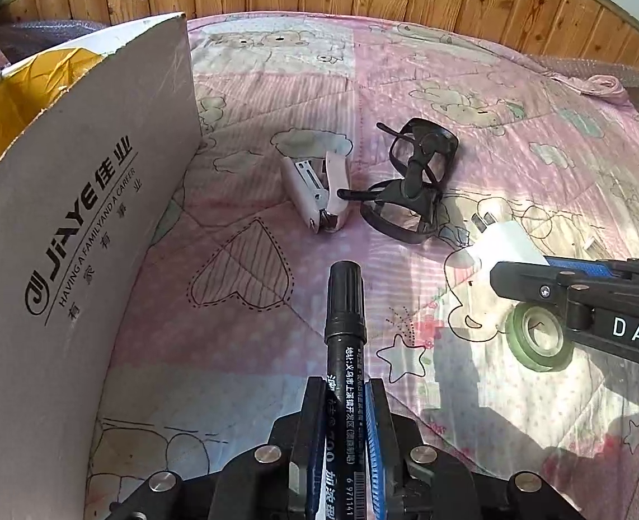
### please estimate depth for the spot at (466, 230)
[millimeters] Digits only.
231

### Quick one: the spot at (113, 287) nearer the lens than the spot at (353, 122)?
Yes

### What's the 3D distance the spot at (531, 246) to the spot at (466, 230), in millimeters? Digits only.
73

### Between the spot at (626, 198) and the spot at (113, 287), how far is it, in millimeters? Digits only.
510

### What is the depth value of the spot at (442, 184), in millimeters? Digits only.
258

### which of the spot at (245, 482) and the spot at (626, 198) does the camera see from farther away
spot at (626, 198)

### If I'm looking through this camera, how far away is the spot at (531, 246), in millimeters? Digits only.
160

